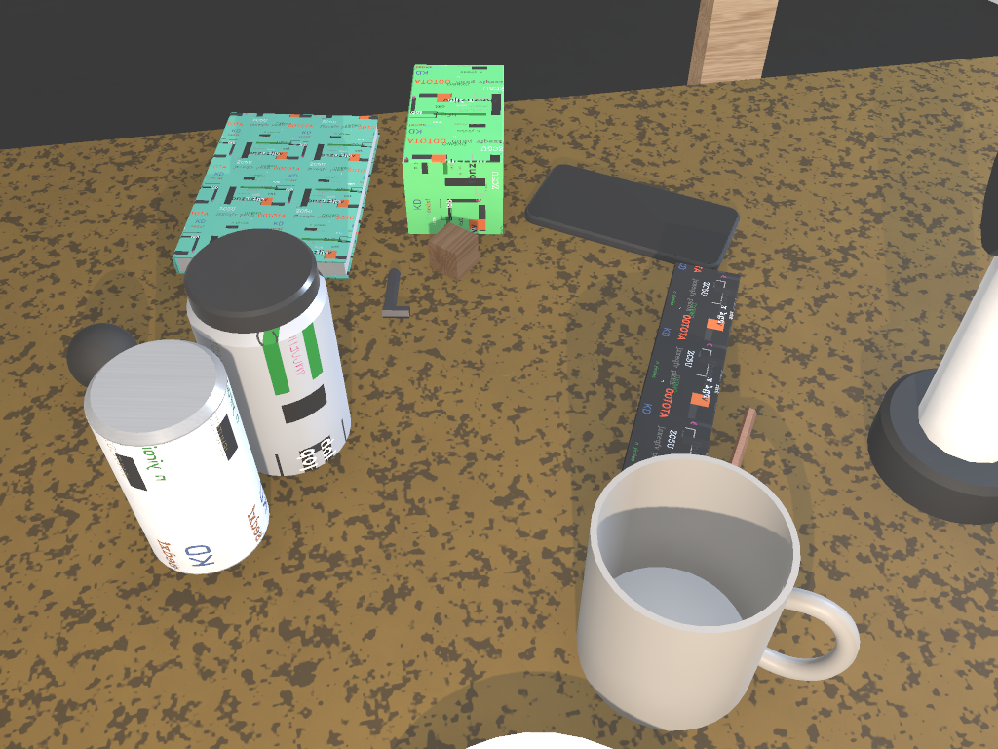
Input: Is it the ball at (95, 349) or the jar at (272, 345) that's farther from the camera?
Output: The ball, I'd say.
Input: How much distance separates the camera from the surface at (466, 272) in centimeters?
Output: Close to 68.6 centimeters.
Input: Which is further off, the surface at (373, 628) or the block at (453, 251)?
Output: The block at (453, 251) is further away.
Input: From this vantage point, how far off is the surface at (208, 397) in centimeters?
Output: 45.0 centimeters.
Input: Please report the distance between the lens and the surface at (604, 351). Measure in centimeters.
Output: 63.6 centimeters or so.
